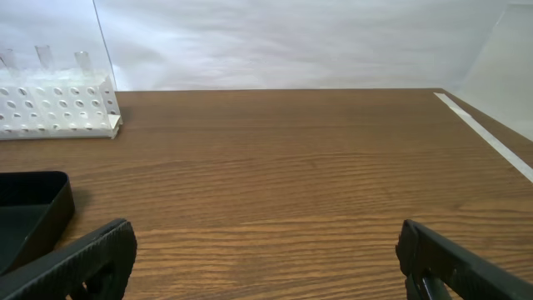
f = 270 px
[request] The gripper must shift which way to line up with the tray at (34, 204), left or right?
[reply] left
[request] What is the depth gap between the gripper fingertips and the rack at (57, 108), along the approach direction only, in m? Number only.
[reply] 0.278
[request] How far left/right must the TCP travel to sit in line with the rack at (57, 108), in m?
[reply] left: 0.325
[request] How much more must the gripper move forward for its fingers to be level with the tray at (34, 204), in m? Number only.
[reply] 0.137
